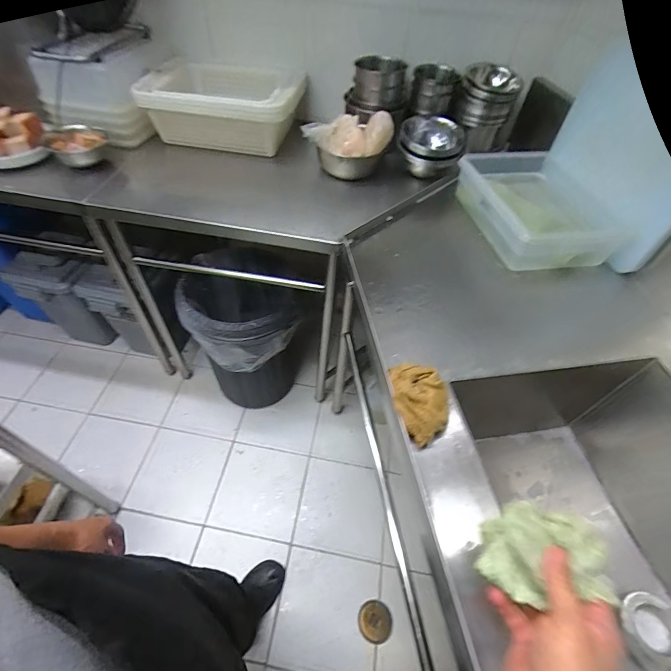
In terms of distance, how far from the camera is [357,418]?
1447 mm

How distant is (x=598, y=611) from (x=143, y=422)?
146.6cm

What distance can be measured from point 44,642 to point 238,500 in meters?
1.18

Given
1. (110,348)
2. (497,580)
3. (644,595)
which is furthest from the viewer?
(110,348)

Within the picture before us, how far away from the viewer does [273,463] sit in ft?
4.46

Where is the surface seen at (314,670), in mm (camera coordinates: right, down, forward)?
(-60, 932, 1011)

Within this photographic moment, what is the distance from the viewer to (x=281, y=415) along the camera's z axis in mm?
1456

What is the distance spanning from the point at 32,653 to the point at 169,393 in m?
1.39

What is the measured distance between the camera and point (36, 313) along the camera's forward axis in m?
1.53

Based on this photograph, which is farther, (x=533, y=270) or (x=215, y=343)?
(x=215, y=343)

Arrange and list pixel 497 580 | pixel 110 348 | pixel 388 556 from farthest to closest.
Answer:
pixel 110 348 → pixel 388 556 → pixel 497 580

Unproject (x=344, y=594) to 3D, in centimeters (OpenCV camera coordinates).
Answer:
(2.5, 80.6, 113.5)

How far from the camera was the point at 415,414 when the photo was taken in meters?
0.54

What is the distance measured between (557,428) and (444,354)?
0.48m

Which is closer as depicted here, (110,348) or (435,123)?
(435,123)

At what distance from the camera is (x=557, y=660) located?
276 mm

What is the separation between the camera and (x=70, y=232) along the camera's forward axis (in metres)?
1.02

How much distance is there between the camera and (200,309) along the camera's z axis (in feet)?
3.53

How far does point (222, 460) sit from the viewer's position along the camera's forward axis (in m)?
1.34

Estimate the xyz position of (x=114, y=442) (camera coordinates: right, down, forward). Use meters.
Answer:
(-0.838, 0.407, 1.355)

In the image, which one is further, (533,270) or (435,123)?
(435,123)

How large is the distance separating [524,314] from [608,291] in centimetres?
22.5

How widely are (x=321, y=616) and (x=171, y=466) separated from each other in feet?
2.33
